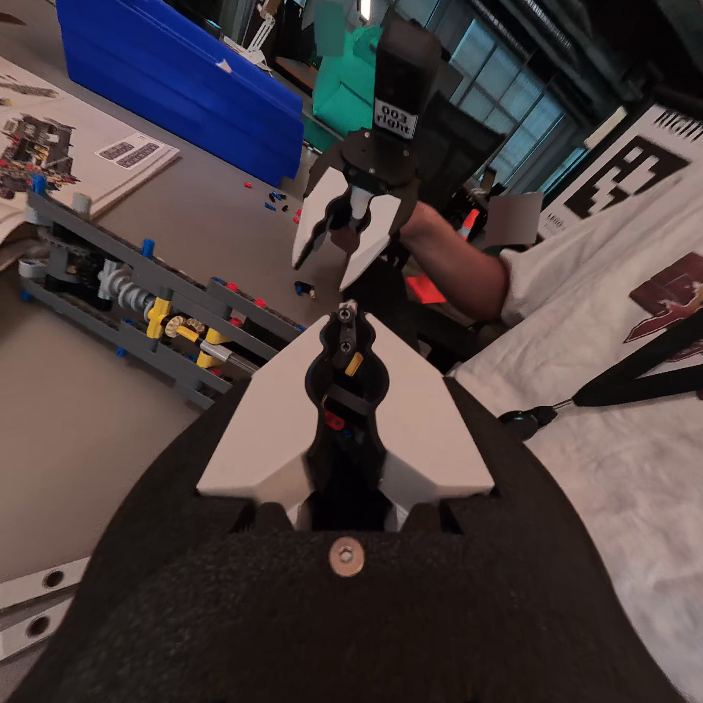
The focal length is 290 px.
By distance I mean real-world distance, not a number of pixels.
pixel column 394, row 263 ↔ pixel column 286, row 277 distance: 33.4 centimeters.
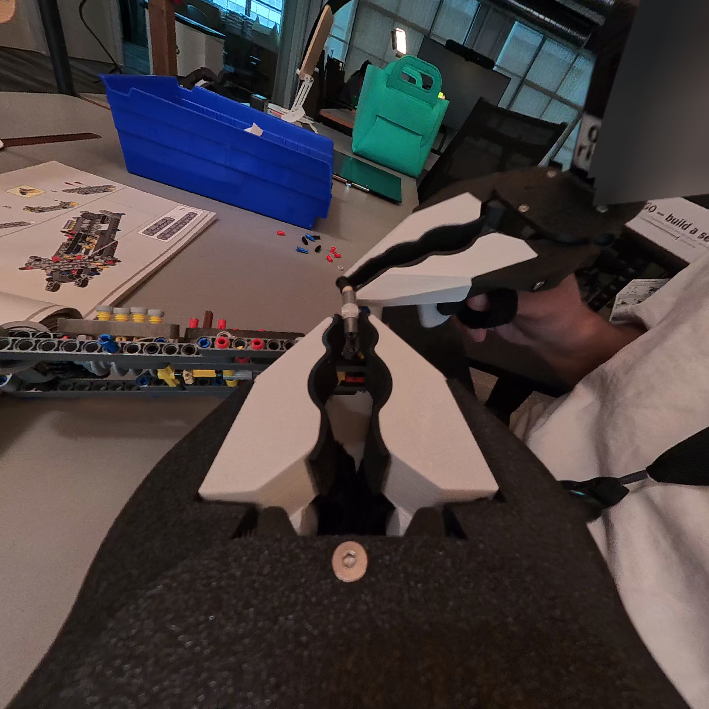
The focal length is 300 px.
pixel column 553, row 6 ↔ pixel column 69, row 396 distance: 750.0 centimeters.
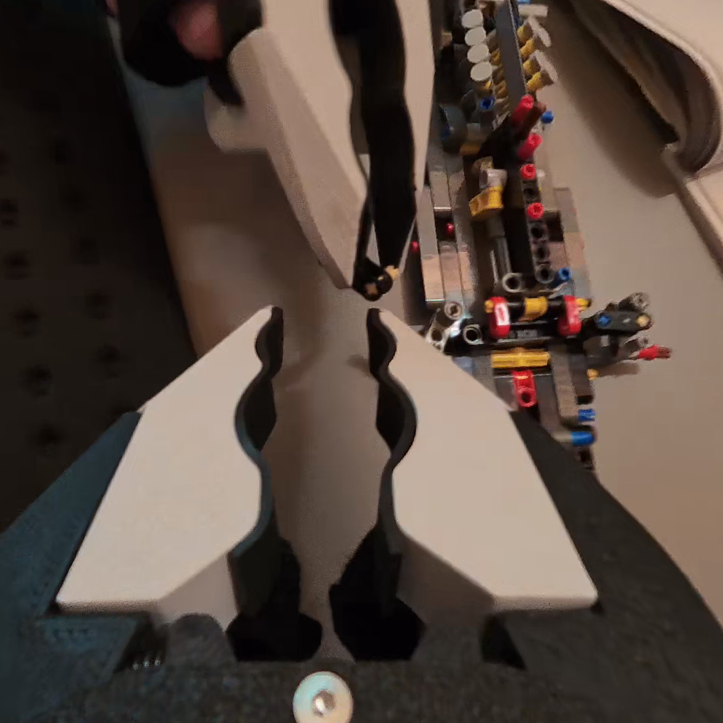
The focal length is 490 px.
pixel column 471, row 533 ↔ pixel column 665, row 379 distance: 18.0 centimeters.
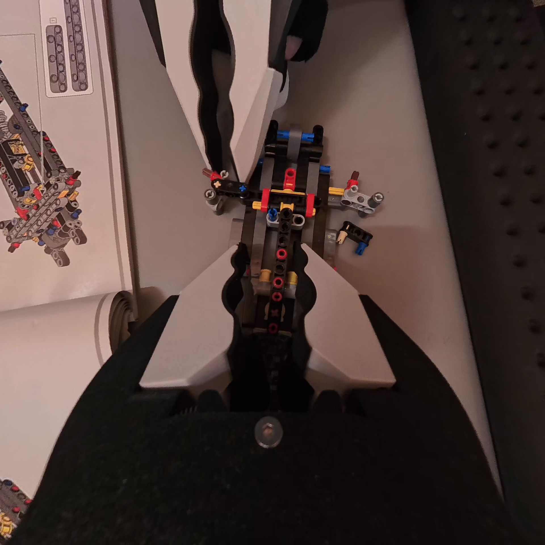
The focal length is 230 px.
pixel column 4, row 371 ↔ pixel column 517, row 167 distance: 34.2 centimeters.
